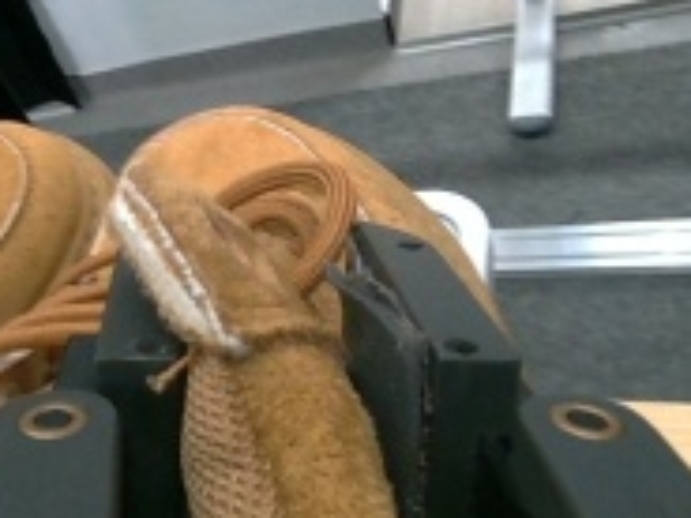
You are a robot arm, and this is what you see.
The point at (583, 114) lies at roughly 143.3 cm from the camera.
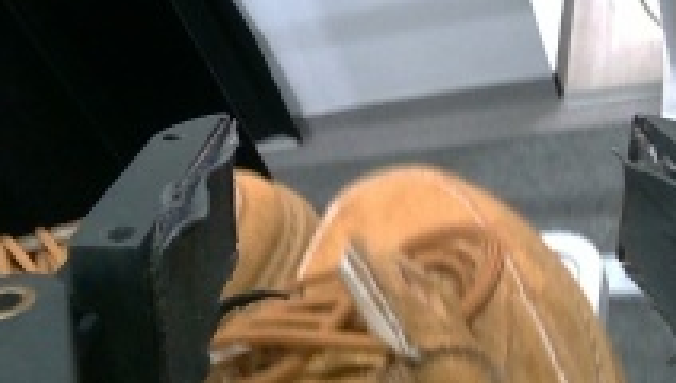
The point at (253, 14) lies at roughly 177.7 cm from the camera.
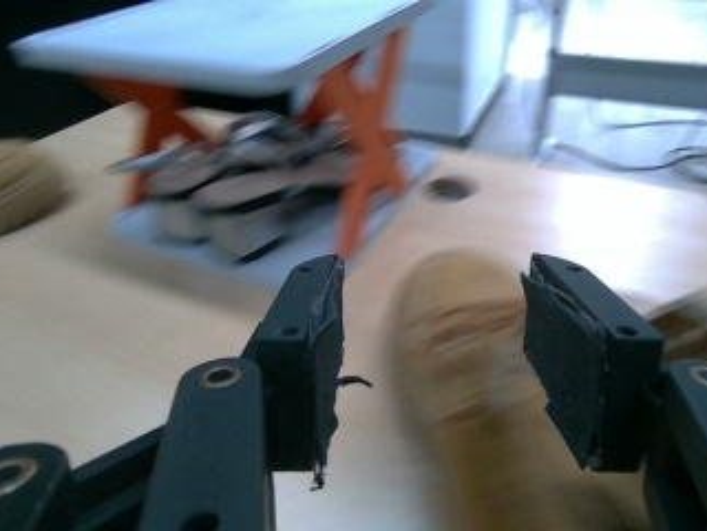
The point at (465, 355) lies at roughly 24.5 cm from the camera.
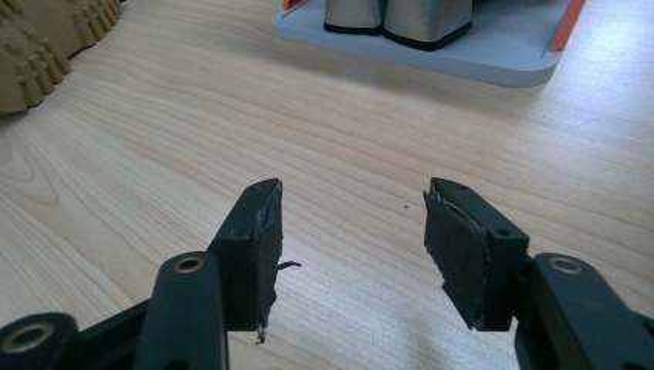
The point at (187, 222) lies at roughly 18.1 cm from the camera.
